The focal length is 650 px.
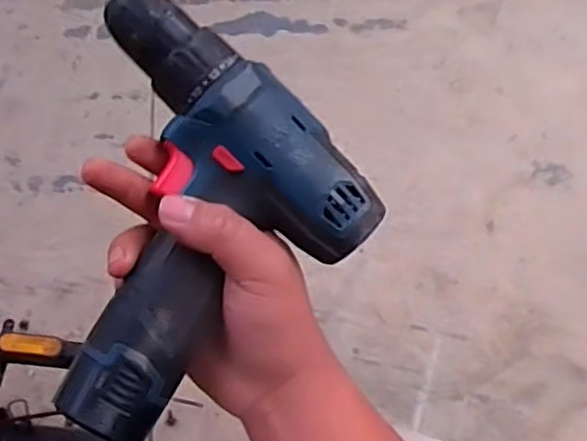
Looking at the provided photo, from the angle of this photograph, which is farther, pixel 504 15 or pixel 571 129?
pixel 504 15

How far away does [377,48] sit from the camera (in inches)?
52.77

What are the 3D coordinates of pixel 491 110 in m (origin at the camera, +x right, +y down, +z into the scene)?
(0.382, -0.213, 1.277)

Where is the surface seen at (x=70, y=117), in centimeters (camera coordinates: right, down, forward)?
(-43.8, -20.2, 125.7)

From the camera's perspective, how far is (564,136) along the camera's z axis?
1.239 meters

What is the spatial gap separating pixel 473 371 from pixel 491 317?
9.7 centimetres

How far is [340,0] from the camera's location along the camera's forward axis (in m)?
1.444

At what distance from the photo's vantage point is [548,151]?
1.227 m

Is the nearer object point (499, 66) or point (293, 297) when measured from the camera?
point (293, 297)

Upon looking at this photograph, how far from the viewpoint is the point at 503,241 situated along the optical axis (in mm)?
1114

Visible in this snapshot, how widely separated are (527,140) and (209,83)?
3.396 ft

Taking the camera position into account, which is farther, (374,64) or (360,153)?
(374,64)

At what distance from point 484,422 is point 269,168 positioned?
738 millimetres

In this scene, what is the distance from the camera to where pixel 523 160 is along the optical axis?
1215 millimetres

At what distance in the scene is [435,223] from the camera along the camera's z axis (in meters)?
1.123

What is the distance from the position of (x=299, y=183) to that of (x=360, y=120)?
910 millimetres

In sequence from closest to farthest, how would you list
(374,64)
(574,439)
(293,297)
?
(293,297) → (574,439) → (374,64)

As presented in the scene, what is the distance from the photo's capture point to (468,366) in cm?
98.3

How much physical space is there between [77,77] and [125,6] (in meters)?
1.028

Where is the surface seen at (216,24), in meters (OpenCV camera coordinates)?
(-0.164, -0.415, 1.369)

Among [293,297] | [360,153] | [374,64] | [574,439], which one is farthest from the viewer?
[374,64]

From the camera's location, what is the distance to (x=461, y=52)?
1.360 metres

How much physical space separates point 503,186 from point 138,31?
3.160ft
